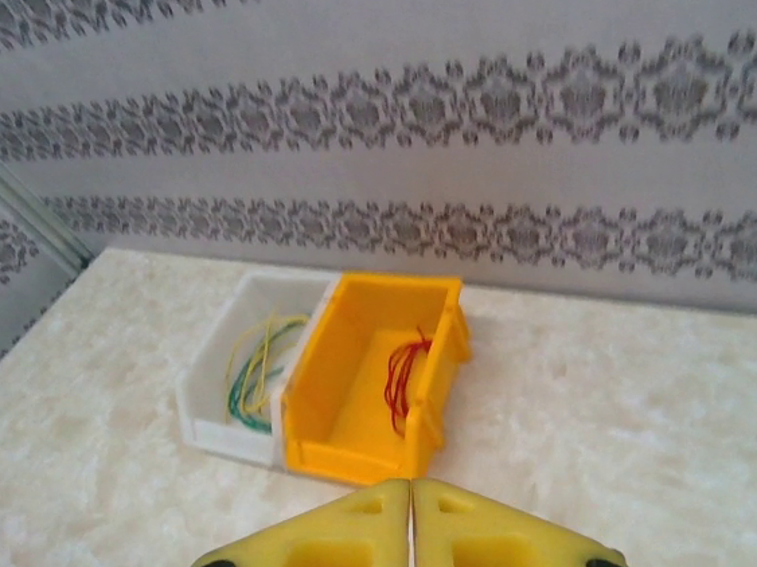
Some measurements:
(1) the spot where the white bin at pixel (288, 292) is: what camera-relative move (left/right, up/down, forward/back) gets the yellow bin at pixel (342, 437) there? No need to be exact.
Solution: Left 6 centimetres / up 13 centimetres / forward 7 centimetres.
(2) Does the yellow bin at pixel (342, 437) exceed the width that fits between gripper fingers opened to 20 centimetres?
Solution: No.
